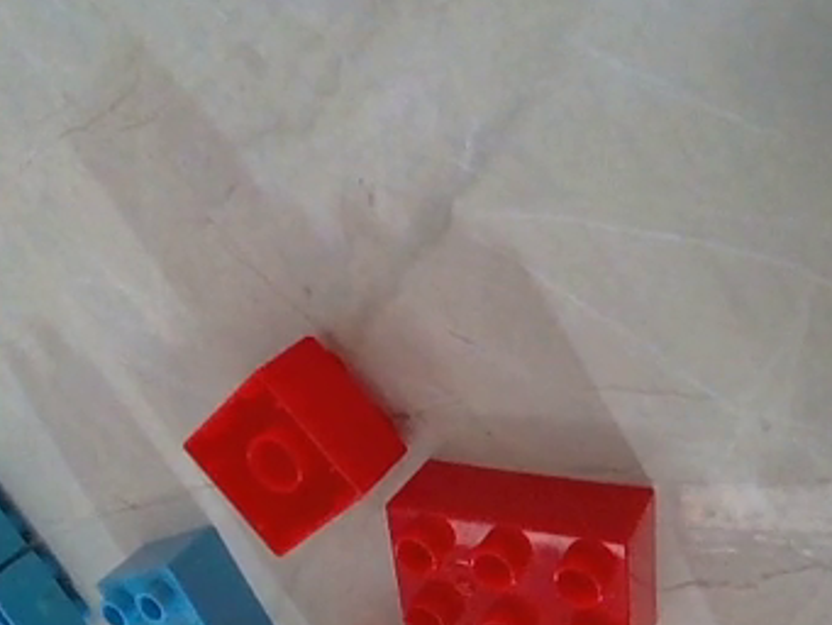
| the red lego at (301,445) real width | 0.04 metres. |
| d(the red lego at (301,445), the blue lego at (181,599)) | 0.07 metres. |
| viewer distance to the blue lego at (181,599) | 0.24 metres. |
